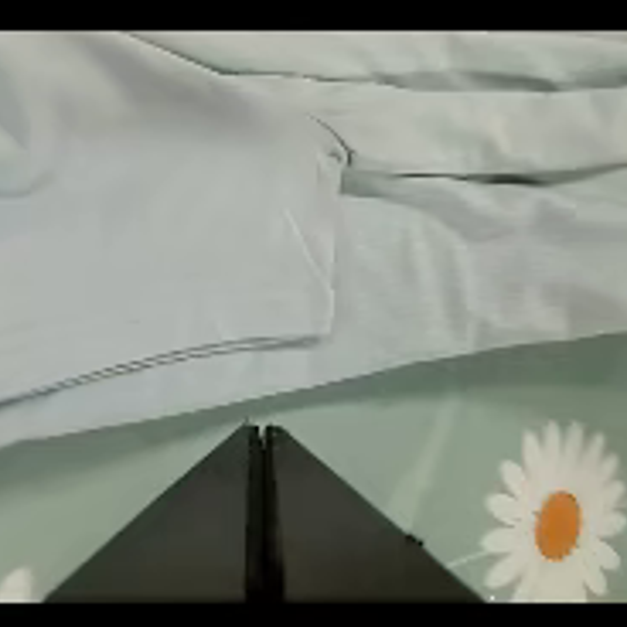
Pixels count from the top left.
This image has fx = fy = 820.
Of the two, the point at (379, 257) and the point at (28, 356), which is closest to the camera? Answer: the point at (28, 356)
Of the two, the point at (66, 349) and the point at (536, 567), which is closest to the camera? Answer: the point at (66, 349)
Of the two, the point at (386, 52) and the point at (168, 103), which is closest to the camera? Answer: the point at (168, 103)
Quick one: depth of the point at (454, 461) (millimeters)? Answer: 416 millimeters
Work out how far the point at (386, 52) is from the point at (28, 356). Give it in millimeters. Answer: 217 millimeters
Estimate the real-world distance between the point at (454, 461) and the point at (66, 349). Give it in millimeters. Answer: 208 millimeters
